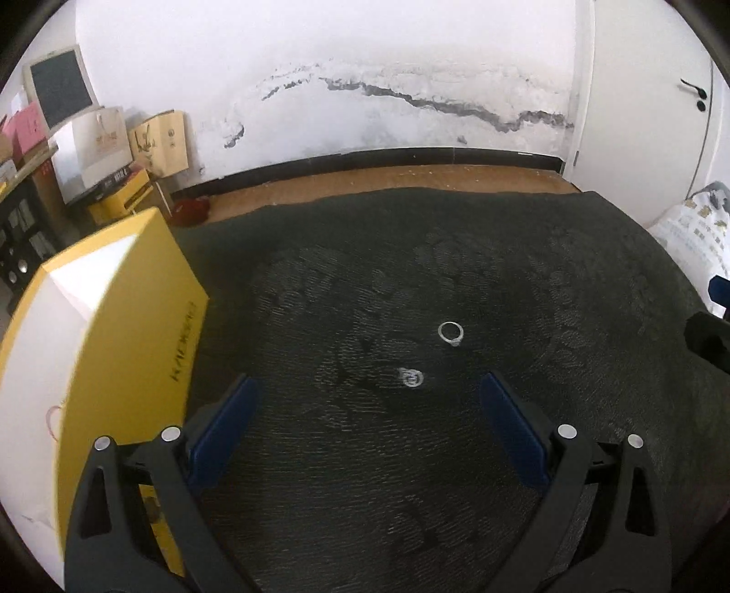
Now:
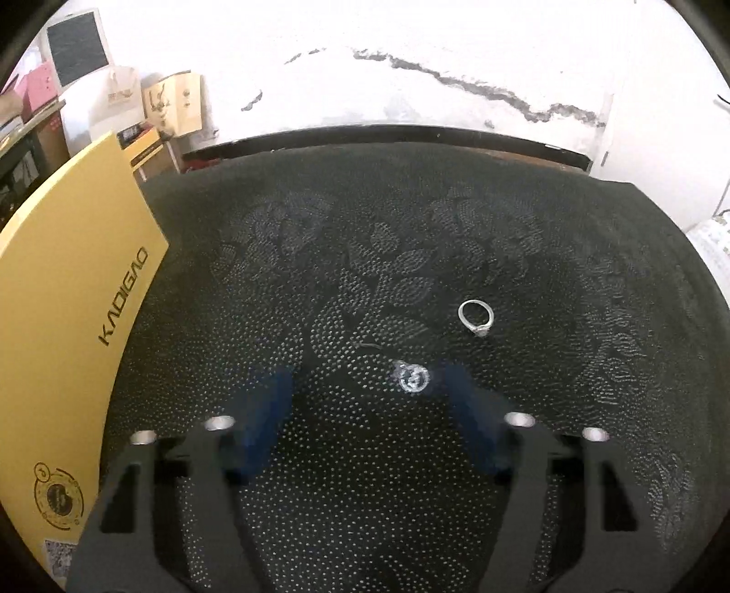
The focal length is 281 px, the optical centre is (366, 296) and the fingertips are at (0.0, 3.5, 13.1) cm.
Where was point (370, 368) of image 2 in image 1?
[383, 374]
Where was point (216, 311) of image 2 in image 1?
[265, 348]
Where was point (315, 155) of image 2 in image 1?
[316, 210]
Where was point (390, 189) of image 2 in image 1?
[382, 241]
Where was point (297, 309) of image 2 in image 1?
[326, 340]
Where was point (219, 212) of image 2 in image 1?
[246, 268]
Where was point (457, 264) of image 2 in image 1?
[436, 297]
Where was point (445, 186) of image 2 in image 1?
[424, 232]
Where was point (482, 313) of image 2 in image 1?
[455, 330]
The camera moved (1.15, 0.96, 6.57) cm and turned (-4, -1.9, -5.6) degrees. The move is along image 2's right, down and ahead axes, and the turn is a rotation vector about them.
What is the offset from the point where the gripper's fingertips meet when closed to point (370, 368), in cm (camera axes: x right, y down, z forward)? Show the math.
Same point in image 1: (383, 374)
Lens distortion: small
With the camera's turn undone = (383, 374) rotated by (4, 1.9, 5.6) degrees = (385, 355)
Disparity in x = 385 - 370 = 15 px
Pixels from centre = 385 - 366 = 19 px
Depth = (focal length · move right - pixels from centre · move ahead) / disparity = (281 · 1.15 - 19 · 6.57) / 15 = (323.15 - 124.83) / 15 = 198.32 / 15 = 13.2 cm
Right of the camera = (x - centre x) · depth / focal length = (370 - 366) · 13.2 / 281 = 0.2 cm
Down from the camera = (y - centre y) · depth / focal length = (368 - 296) · 13.2 / 281 = 3.4 cm
Offset = (right, down, depth) - fingertips = (0.2, 3.4, 13.2) - (0.0, 3.5, 13.1) = (0.2, -0.1, 0.1) cm
Between the fingers? yes
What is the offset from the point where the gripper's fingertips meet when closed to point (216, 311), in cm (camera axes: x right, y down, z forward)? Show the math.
Same point in image 1: (265, 348)
Lens distortion: too large to triangulate
Estimated depth ≈ 14.3 cm
Right of the camera ≈ -8.5 cm
Down from the camera ≈ 0.9 cm
Offset = (right, down, depth) - fingertips = (-8.5, 0.9, 14.3) - (0.0, 3.5, 13.1) = (-8.5, -2.6, 1.2) cm
Between the fingers? no
